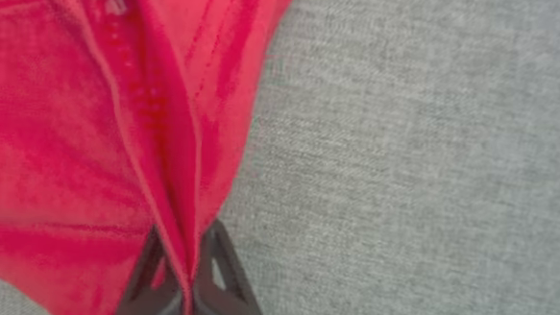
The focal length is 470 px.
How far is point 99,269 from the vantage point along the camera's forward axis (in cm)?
12.9

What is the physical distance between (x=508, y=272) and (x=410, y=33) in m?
0.070

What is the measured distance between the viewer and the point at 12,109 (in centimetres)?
12.7

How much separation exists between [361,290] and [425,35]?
0.072m

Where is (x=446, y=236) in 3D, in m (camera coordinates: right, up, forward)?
(0.044, -0.022, 0.140)

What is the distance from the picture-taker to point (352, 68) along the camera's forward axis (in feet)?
0.457

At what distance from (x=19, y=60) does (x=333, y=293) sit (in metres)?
0.113

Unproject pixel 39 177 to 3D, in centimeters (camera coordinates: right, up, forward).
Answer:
(-7.0, -0.6, 12.7)

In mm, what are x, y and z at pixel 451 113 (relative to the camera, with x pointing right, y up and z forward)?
(45, 11, 141)

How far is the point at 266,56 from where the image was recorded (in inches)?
5.42

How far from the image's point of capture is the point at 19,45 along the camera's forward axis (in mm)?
126

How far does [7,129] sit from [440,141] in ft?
0.403

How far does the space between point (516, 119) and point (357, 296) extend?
0.208 ft

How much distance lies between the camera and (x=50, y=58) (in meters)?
0.127

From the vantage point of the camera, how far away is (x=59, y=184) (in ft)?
0.418

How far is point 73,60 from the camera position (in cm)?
12.7

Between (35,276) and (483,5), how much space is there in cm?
14.8

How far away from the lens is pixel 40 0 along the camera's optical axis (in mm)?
126
